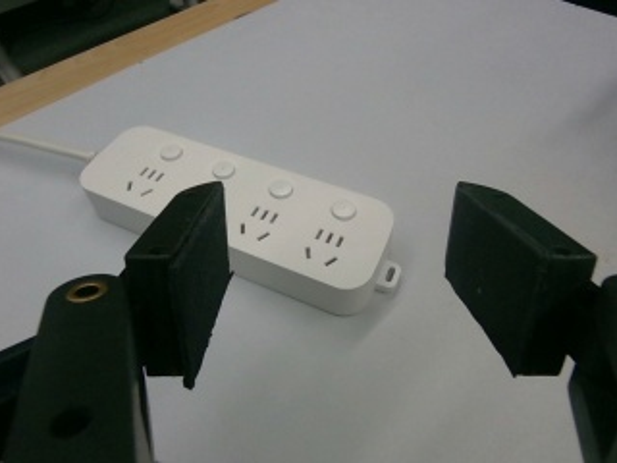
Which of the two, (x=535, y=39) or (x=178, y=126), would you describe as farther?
(x=535, y=39)

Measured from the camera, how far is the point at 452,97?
368 mm

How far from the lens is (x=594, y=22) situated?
440 millimetres

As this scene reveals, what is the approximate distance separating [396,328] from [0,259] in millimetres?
261

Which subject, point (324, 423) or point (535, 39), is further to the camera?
point (535, 39)

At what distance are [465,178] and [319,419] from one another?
0.658 ft

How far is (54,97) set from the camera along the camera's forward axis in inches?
15.90

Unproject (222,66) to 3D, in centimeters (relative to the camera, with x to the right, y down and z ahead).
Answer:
(-8.3, -16.0, 40.5)

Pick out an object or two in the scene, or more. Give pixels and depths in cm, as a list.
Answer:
- power strip (238, 224): 25.0 cm

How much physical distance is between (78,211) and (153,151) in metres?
0.072

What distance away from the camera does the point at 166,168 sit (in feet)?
0.918

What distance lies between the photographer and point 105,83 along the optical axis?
39.2cm

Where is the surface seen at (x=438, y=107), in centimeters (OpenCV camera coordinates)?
(11.2, -10.8, 36.1)

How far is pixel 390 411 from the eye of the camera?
21.3cm

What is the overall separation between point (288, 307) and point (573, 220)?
0.203m

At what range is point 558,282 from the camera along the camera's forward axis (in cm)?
7.5

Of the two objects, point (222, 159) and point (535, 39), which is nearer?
point (222, 159)

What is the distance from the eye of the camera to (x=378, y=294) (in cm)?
25.4
